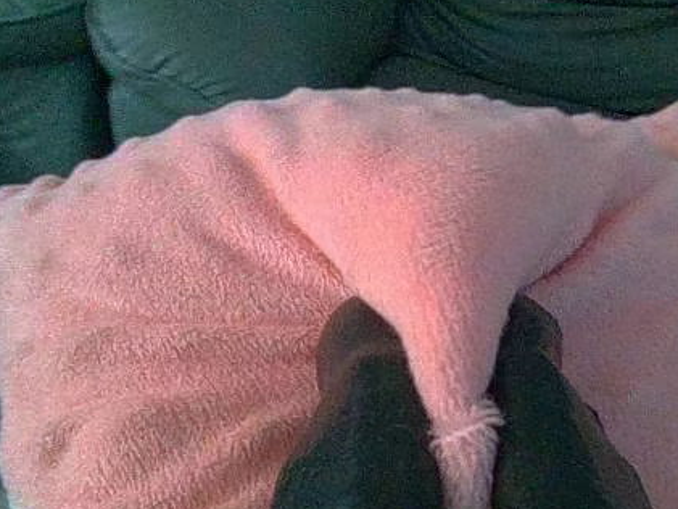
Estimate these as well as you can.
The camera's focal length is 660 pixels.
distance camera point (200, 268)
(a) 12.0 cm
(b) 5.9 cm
a
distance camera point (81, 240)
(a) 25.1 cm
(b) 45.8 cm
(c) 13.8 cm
c
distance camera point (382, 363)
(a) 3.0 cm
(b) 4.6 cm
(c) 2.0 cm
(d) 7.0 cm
d
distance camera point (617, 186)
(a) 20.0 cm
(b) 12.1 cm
b
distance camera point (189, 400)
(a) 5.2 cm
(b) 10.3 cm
b
